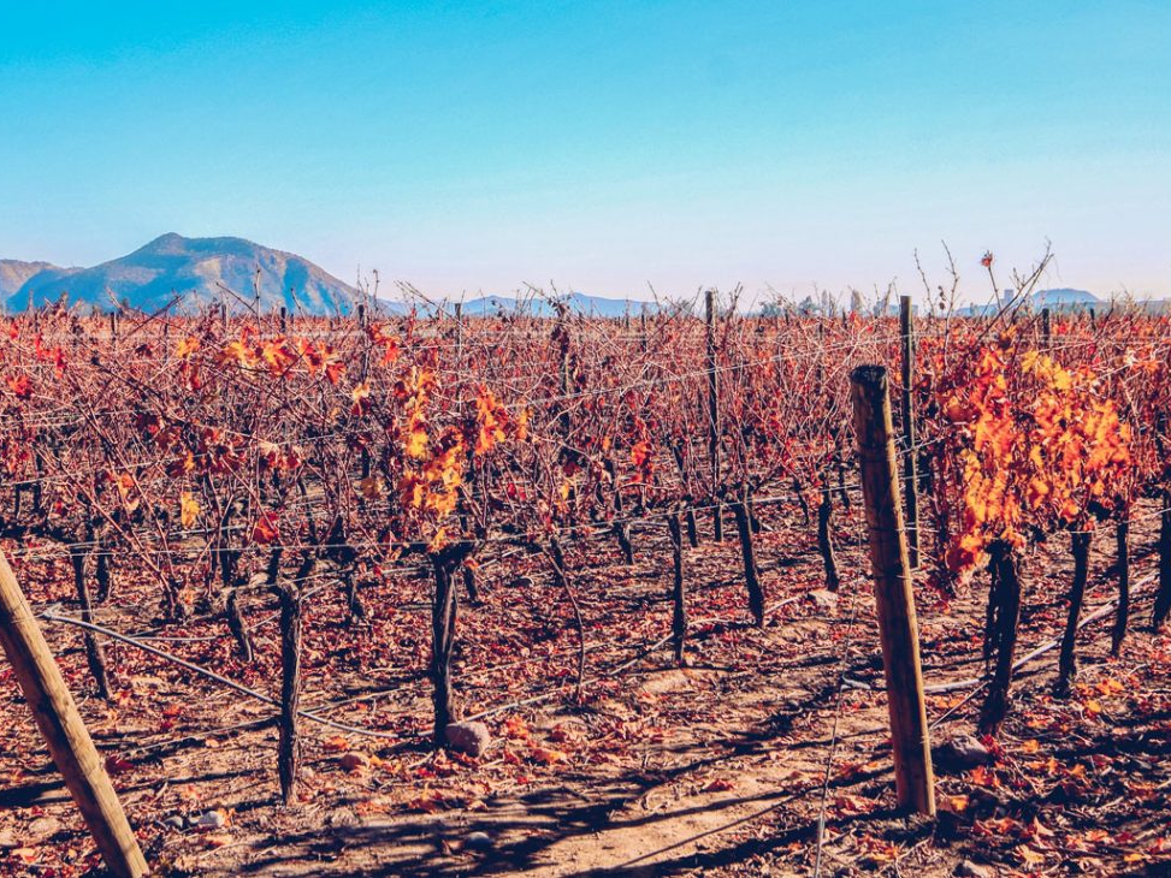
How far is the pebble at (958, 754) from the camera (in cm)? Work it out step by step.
Edge pixels: (934, 767), (991, 753)
True size ≈ 30.3 cm
Size in the image = √((991 − 934)² + (767 − 753)²) = 59 px
Focal length ≈ 810 px
Distance from the camera = focal length × true size ÷ size in the image = 810 × 30.3 ÷ 59 = 416.0 cm
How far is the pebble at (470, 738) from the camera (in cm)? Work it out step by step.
Edge pixels: (445, 738), (491, 738)
True size ≈ 25.5 cm
Size in the image = 491 − 445 = 46 px
Distance from the camera = focal length × true size ÷ size in the image = 810 × 25.5 ÷ 46 = 449.0 cm
